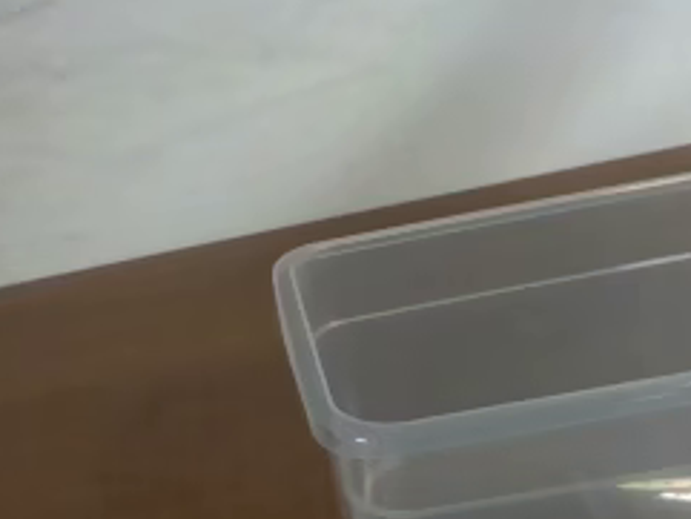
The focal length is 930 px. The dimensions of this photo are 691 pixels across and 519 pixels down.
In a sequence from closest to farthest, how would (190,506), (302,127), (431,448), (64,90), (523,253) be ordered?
(431,448) → (523,253) → (190,506) → (64,90) → (302,127)

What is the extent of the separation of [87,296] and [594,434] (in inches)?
15.37

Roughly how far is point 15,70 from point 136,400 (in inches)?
9.18

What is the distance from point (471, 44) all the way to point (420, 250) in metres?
0.32

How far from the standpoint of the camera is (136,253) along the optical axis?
0.62 m

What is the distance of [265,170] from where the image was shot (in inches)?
24.45

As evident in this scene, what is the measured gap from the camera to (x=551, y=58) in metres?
0.64

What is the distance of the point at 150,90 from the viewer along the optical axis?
58.5cm

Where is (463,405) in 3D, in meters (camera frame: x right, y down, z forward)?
(0.045, 0.058, 0.369)

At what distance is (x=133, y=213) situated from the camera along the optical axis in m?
0.61

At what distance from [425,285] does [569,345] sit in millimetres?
67

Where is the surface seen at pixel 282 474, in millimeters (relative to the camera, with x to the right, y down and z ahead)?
(-27, 92, 391)

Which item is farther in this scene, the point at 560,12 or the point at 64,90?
the point at 560,12

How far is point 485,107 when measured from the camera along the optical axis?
64.0 cm

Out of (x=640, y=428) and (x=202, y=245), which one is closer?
(x=640, y=428)

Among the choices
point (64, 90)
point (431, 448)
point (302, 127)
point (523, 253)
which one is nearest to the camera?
point (431, 448)

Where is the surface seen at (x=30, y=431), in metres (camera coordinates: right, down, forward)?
(-0.156, 0.085, 0.442)

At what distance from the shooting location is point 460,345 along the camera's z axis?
0.35 meters

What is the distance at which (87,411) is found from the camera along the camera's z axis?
1.486 feet

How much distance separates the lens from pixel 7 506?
1.273ft

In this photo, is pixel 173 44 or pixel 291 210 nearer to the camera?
pixel 173 44

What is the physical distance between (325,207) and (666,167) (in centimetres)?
22.8

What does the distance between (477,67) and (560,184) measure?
96 mm
